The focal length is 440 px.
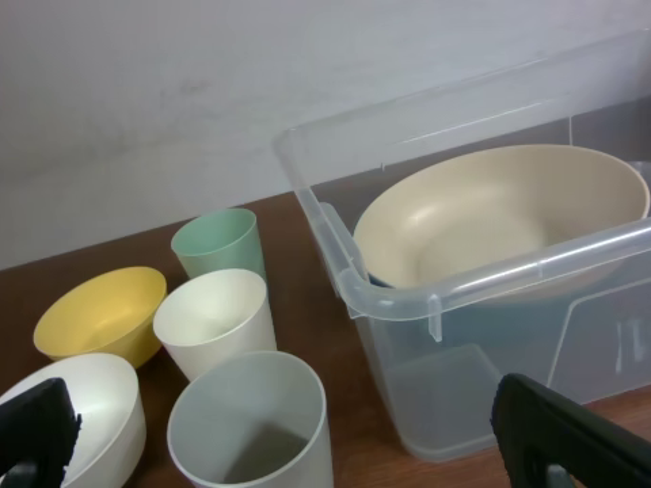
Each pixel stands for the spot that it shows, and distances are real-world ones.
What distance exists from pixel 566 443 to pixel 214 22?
552 millimetres

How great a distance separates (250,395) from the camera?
24.1cm

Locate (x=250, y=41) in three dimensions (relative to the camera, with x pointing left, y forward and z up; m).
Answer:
(0.092, 0.525, 0.245)

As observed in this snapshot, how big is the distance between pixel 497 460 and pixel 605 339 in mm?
88

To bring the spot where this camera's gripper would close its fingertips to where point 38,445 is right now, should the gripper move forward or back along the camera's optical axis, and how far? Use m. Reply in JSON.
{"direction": "back", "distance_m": 0.017}

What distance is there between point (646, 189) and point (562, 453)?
286 millimetres

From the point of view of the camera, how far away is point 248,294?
12.02 inches

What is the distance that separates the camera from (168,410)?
0.321 m

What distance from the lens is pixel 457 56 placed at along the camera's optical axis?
0.581 m

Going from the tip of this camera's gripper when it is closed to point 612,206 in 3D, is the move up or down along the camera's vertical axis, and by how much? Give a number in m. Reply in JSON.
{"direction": "up", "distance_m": 0.060}

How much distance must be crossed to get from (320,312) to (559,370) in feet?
0.651

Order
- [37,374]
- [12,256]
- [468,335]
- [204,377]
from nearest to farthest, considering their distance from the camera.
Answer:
[468,335] < [204,377] < [37,374] < [12,256]

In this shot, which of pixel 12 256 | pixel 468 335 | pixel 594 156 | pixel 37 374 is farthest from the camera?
pixel 12 256

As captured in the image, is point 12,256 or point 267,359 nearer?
point 267,359

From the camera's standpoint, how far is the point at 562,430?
7.7 centimetres

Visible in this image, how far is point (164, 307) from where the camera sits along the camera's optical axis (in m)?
0.289

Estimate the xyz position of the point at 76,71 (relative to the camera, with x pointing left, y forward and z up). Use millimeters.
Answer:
(299, 504, 208)

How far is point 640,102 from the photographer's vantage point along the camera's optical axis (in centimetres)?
44.9

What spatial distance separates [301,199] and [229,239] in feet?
0.473

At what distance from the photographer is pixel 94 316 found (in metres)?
0.412

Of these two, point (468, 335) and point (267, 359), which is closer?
point (468, 335)

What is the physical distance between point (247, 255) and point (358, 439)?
0.159 meters

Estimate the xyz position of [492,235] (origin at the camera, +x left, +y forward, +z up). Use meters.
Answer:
(-0.144, 0.394, 0.008)

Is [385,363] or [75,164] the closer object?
[385,363]

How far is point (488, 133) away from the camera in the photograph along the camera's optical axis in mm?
435

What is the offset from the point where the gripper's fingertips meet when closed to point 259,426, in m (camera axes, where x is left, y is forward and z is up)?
(0.029, 0.155, -0.071)

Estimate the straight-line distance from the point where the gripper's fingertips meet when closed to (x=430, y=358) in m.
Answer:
0.121
